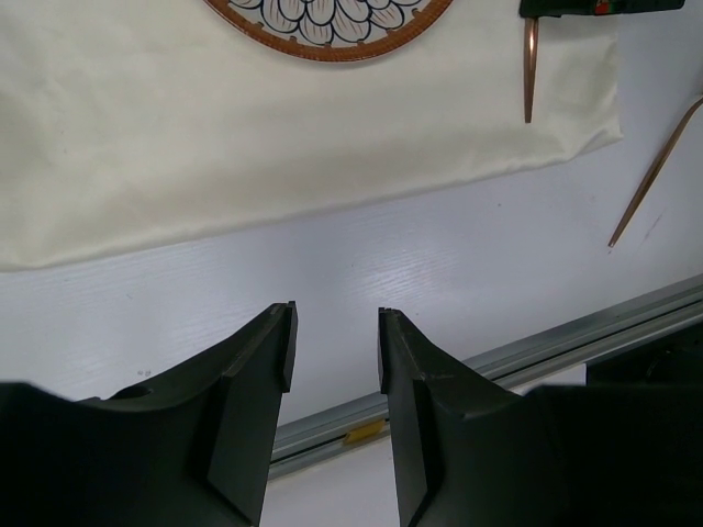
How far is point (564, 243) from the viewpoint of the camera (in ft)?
1.303

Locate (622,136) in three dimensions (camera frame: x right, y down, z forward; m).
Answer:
(0.223, -0.108, 0.351)

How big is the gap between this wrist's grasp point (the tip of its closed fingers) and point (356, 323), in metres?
0.206

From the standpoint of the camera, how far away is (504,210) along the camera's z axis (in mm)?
368

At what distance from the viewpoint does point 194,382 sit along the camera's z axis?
8.2cm

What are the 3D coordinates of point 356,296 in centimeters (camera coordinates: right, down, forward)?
(0.4, 2.4, 34.7)

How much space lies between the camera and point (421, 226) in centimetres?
34.7

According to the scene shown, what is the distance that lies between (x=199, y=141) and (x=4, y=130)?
107 millimetres

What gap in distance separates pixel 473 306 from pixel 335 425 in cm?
16.1

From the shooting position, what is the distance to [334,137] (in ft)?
0.999

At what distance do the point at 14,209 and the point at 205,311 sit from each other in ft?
0.431

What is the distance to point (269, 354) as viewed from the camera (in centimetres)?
11.9

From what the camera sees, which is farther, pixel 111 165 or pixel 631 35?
pixel 631 35

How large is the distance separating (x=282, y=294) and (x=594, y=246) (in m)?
0.299

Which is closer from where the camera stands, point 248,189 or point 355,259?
point 248,189

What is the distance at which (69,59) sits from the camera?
0.817 feet

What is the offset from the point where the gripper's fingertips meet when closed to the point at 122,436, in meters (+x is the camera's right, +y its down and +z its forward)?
(-0.020, 0.002, -0.101)

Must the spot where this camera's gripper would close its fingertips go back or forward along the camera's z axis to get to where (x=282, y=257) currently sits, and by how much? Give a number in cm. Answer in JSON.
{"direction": "forward", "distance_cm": 17.1}

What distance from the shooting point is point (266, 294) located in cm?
32.4

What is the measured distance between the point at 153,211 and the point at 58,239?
60mm

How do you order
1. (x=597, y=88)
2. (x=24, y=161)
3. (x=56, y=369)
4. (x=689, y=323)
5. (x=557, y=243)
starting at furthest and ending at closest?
(x=689, y=323) > (x=557, y=243) > (x=597, y=88) > (x=56, y=369) > (x=24, y=161)

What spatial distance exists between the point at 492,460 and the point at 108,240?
0.968ft

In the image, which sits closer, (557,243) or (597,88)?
(597,88)

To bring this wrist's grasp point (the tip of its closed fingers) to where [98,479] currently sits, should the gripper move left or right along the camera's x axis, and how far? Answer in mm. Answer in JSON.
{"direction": "left", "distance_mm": 22}

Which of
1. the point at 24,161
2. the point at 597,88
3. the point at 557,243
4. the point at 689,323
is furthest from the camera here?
the point at 689,323

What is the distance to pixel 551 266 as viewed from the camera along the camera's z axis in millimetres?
400

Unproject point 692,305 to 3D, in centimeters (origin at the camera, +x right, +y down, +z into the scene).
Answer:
(38.0, 4.3, 47.6)
